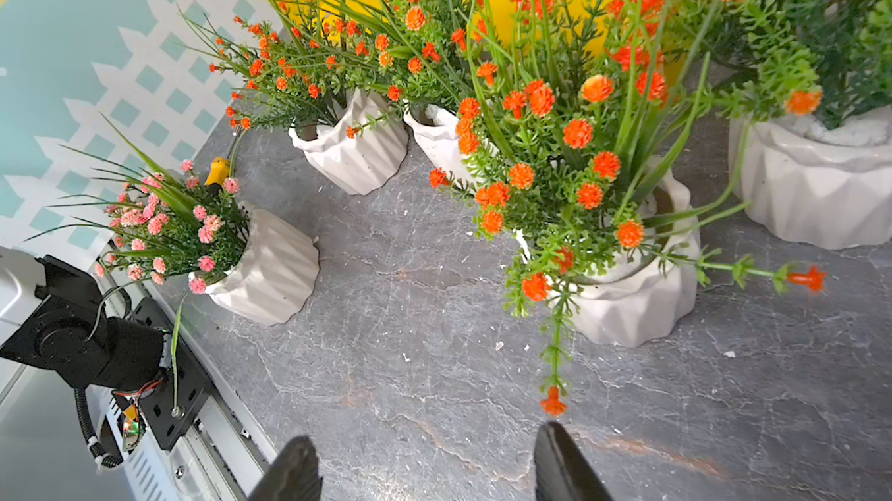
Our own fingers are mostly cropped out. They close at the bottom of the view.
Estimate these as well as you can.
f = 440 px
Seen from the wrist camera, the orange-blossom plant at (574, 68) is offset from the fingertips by 6.6 cm to the right.
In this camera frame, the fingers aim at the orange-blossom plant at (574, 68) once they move up.
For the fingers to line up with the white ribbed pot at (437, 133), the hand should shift 1.2 cm to the right.
